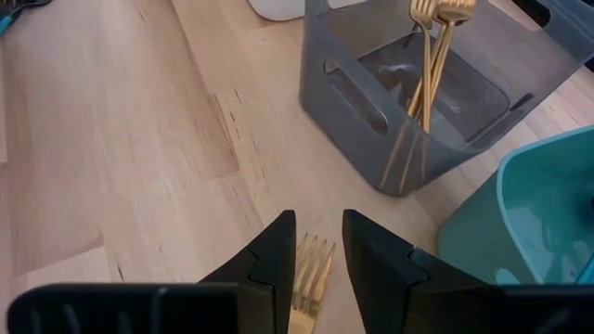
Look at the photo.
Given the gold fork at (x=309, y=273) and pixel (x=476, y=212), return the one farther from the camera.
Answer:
The gold fork at (x=309, y=273)
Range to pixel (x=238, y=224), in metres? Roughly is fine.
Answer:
0.20 m
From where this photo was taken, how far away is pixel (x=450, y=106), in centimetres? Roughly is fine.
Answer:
28 cm
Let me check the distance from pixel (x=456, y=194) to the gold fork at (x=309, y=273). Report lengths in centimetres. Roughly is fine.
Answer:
13 cm
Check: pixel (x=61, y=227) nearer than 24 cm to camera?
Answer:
Yep
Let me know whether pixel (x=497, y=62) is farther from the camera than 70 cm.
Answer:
Nope
